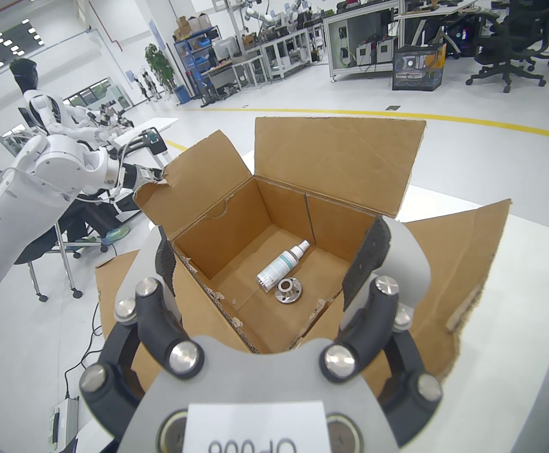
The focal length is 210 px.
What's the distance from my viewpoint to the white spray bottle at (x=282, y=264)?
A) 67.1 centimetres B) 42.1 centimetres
B
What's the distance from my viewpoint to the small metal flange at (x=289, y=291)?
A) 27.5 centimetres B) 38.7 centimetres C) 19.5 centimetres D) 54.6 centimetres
B
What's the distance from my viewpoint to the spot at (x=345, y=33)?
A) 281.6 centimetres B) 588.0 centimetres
A
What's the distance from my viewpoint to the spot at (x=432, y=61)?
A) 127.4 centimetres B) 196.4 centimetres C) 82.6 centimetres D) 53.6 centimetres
B
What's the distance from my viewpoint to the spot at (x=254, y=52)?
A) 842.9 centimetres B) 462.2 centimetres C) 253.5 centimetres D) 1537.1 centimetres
B
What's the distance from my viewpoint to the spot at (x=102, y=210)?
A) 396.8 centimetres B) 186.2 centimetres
B
